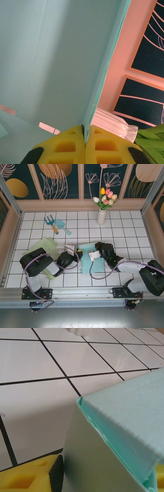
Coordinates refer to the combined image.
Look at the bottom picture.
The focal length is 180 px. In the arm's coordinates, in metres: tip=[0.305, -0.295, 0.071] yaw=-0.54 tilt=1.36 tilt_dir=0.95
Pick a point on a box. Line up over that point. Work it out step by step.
Box: pixel (144, 412)
Spot straight below the gripper: (93, 463)
Offset right in the picture ≈ 0.006 m
Offset up in the picture ≈ 0.000 m
Picture right, in the arm's axes = (cos(yaw), sin(yaw)) = (cos(-0.54), sin(-0.54)) = (0.858, -0.514)
Picture up, in the arm's axes = (-sin(yaw), cos(yaw)) = (0.514, 0.858)
Move = offset right × picture right + offset up × picture up = 0.006 × (0.858, -0.514) + 0.000 × (0.514, 0.858) = (0.005, -0.003) m
Target = tip + move = (0.305, -0.295) + (0.005, -0.003) = (0.310, -0.298) m
Length of the move = √(0.005² + (-0.003)²) = 0.006 m
Lined up already (within 0.02 m)? 0.006 < 0.02, so yes
